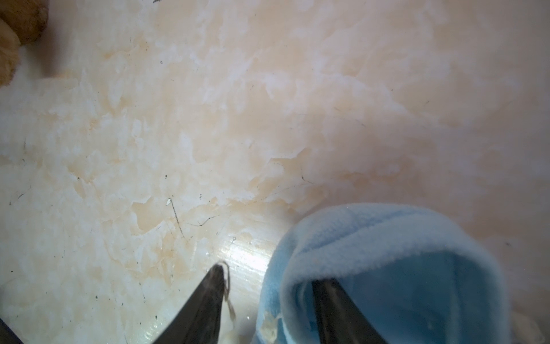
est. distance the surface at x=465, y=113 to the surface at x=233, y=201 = 146 mm
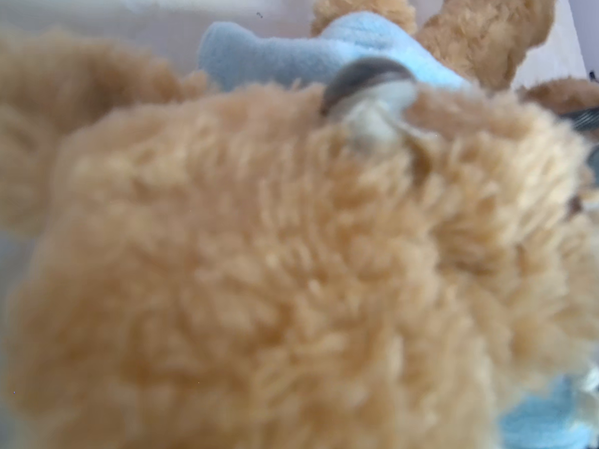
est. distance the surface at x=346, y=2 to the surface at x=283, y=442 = 148 mm
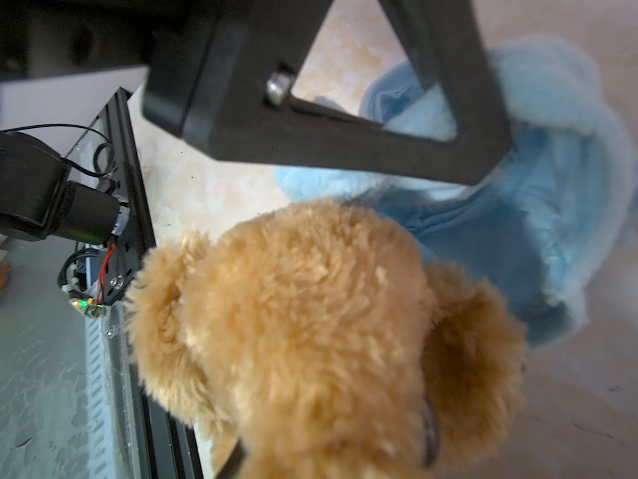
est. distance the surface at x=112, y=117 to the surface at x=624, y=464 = 672 mm
